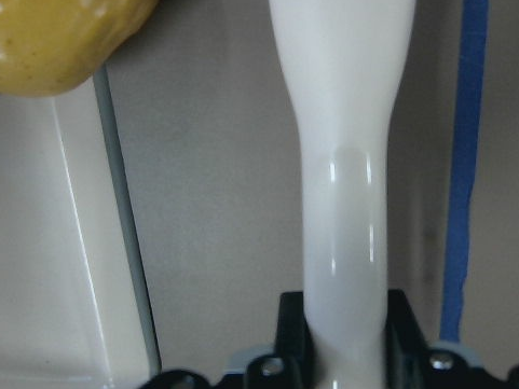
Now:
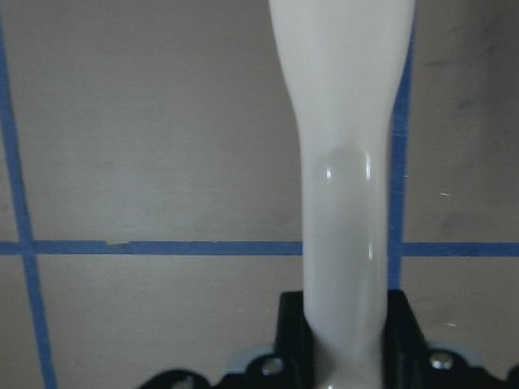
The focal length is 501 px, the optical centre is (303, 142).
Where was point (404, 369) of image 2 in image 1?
on the gripper
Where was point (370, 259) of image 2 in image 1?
moved
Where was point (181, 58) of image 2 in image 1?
out of view
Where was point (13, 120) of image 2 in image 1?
[466, 241]
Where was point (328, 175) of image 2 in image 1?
moved
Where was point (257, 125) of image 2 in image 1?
out of view
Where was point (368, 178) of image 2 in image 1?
moved
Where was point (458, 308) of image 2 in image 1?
out of view
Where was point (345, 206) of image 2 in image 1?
moved
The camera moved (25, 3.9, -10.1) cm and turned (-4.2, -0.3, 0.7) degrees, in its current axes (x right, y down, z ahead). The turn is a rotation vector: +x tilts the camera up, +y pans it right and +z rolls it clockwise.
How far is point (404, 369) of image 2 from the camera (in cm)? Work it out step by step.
Same point in image 1: it moves with the camera, so can't triangulate
Estimated depth ≈ 12.4 cm
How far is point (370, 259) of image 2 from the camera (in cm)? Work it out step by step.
Same point in image 1: it moved, so can't triangulate
Estimated depth ≈ 13.0 cm
